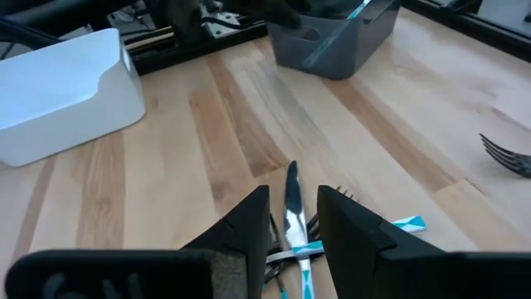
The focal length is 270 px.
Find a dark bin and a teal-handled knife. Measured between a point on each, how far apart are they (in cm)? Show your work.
Dark bin: pixel (325, 49), depth ≈ 33.9 cm
Teal-handled knife: pixel (295, 232), depth ≈ 22.0 cm
Difference across the image ≈ 20.1 cm
Depth difference = 33.9 - 22.0 = 11.9 cm
Total distance = sqrt(difference across the image^2 + depth difference^2) = sqrt(20.1^2 + 11.9^2) = 23.4 cm
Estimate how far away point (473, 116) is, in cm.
28.0
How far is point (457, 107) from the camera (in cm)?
29.3
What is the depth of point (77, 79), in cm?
40.6
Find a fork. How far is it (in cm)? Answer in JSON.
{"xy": [515, 161], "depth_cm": 23.5}
